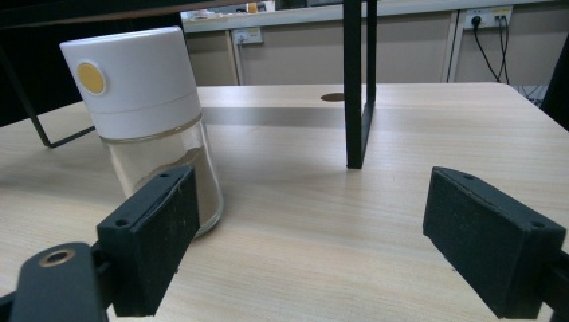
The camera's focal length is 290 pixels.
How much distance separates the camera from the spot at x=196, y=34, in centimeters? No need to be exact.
168 cm
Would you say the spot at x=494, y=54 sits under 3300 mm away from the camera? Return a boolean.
True
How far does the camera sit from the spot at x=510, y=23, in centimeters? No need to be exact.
125 cm
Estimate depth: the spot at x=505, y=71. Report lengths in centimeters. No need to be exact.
133 cm
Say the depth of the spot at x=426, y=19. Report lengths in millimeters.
1321 mm
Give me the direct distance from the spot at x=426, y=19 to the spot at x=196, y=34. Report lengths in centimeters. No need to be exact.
121 cm
